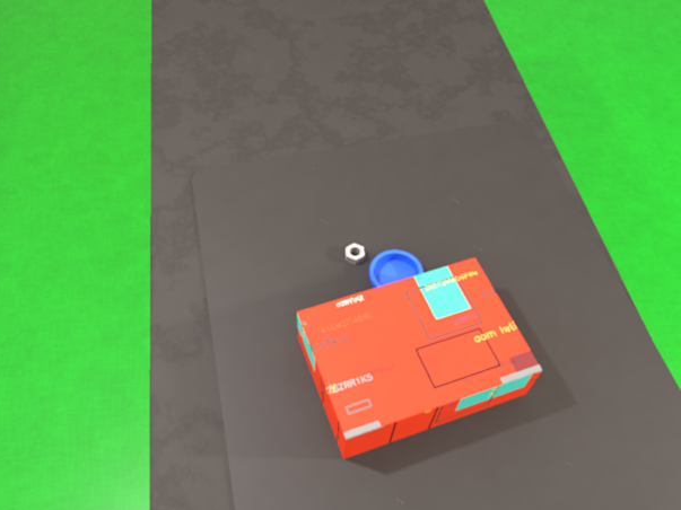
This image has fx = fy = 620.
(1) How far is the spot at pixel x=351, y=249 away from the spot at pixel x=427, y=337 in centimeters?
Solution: Roughly 16 centimetres.
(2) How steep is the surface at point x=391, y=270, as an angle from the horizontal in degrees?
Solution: Roughly 0 degrees.
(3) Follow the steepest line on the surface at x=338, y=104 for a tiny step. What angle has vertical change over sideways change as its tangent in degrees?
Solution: Roughly 0 degrees.
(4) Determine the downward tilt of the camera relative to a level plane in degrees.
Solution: Roughly 55 degrees.
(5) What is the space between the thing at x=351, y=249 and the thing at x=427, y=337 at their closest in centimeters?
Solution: Roughly 7 centimetres.
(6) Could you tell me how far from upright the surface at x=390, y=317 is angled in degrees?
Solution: Roughly 90 degrees.
